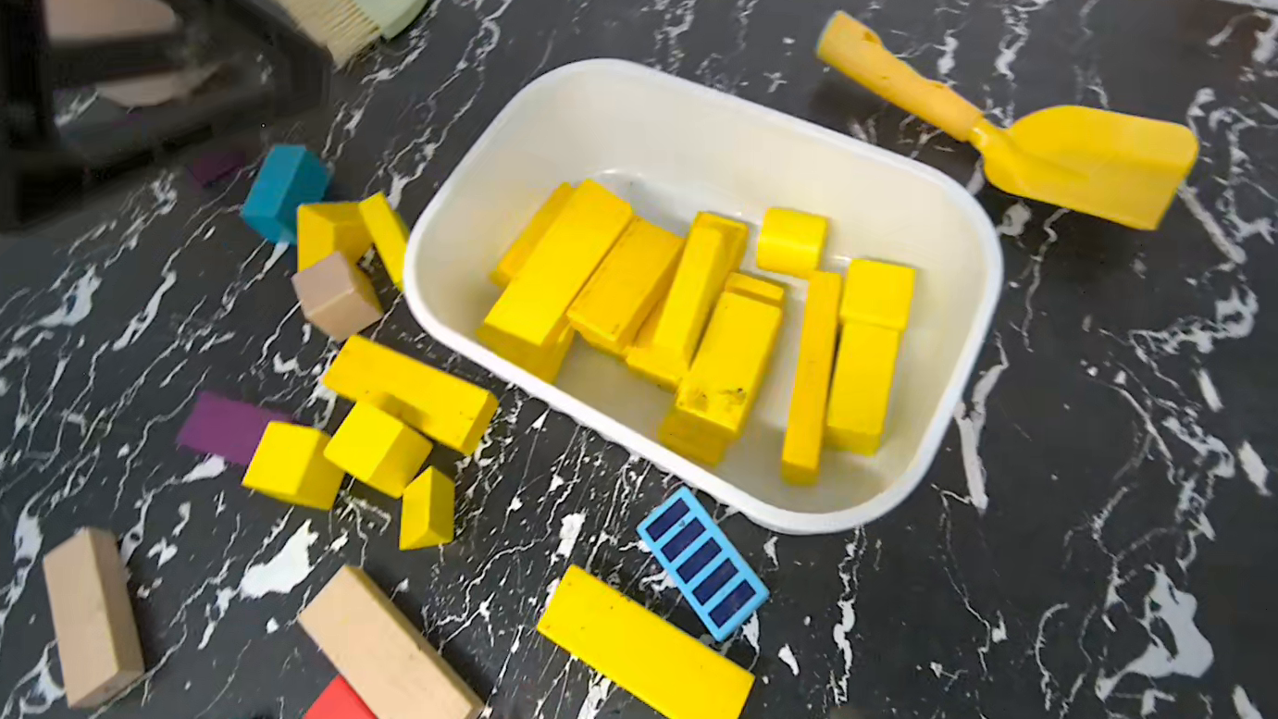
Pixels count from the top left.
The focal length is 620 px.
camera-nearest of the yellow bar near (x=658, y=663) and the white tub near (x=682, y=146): The yellow bar.
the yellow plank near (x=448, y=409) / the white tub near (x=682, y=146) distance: 0.18 meters.
